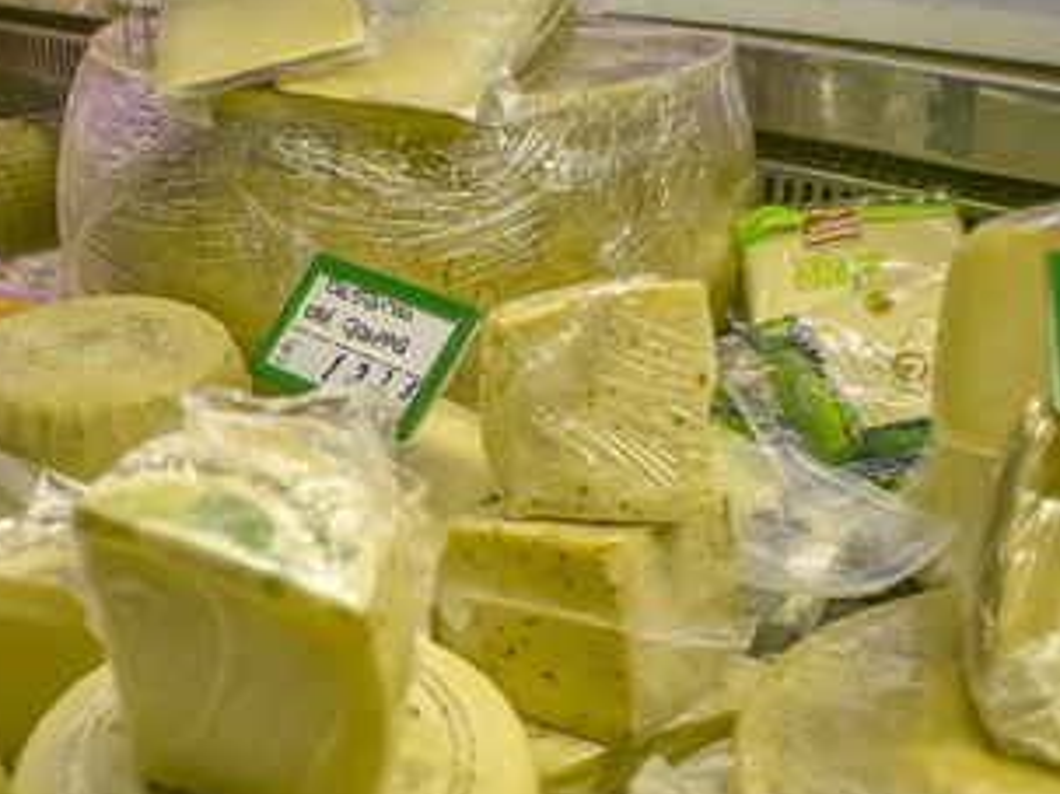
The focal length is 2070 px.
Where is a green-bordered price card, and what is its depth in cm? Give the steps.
Pixel: (365, 337)
Opposite edges: (271, 330), (463, 348)
Size in pixels = sqrt((463 - 271)^2 + (348 - 330)^2) = 193 px
Physical size: about 10.3 cm
Depth = focal length * physical size / size in pixels = 2070 * 10.3 / 193 = 110.5 cm
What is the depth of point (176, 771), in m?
0.844
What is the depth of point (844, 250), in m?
1.355
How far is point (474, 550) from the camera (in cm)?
103.5
